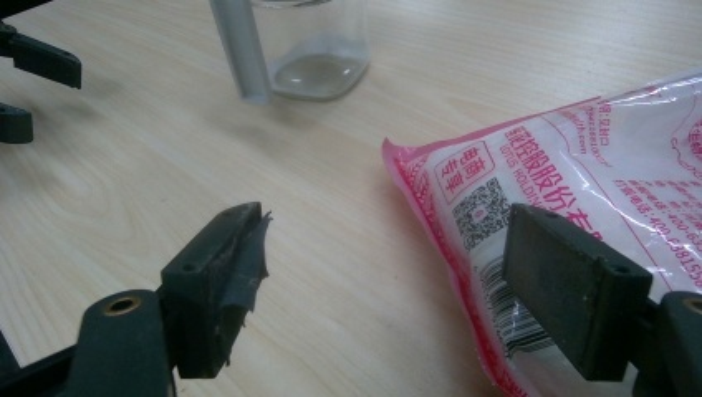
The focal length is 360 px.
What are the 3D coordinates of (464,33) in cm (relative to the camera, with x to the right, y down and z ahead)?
(9.5, -13.7, 29.7)

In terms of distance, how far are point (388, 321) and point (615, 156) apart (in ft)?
0.328

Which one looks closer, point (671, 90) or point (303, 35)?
point (671, 90)

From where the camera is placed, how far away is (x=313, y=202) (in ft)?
0.637

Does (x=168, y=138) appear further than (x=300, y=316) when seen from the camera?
Yes

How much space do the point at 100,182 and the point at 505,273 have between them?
0.237 m

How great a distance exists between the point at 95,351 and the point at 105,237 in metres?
0.172

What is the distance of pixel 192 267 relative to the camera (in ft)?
0.216

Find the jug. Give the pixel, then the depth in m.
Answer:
(318, 45), 0.233 m

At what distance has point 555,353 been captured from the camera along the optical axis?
0.096 metres

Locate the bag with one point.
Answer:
[580, 189]

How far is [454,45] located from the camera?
11.24 inches

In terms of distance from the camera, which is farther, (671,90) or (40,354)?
(40,354)

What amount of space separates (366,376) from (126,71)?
331mm

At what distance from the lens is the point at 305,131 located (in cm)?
23.5

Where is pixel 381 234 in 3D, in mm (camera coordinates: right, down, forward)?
(15, 17, 176)

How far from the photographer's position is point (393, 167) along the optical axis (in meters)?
0.181

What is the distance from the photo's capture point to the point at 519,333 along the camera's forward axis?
0.101 meters

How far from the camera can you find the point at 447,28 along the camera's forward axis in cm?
30.6
